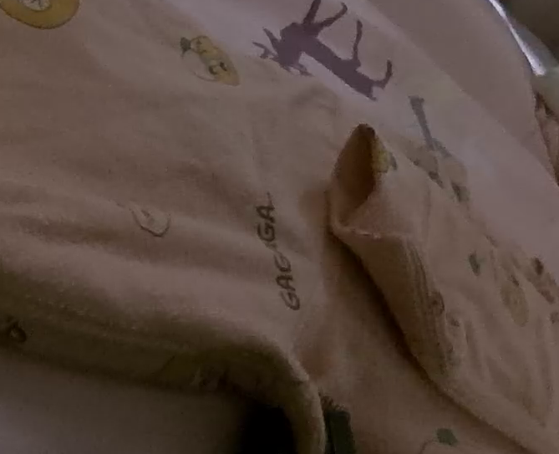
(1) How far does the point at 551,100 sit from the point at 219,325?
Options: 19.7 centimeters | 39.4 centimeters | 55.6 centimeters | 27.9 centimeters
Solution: 55.6 centimeters
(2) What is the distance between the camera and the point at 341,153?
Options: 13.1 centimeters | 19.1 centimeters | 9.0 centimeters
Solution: 19.1 centimeters
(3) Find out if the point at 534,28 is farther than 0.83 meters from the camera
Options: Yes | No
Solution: Yes
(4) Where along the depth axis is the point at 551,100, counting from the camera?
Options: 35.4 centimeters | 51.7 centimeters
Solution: 51.7 centimeters
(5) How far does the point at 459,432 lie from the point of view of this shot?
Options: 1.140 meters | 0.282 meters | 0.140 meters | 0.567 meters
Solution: 0.140 meters
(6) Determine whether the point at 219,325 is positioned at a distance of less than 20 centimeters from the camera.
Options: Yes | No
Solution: Yes
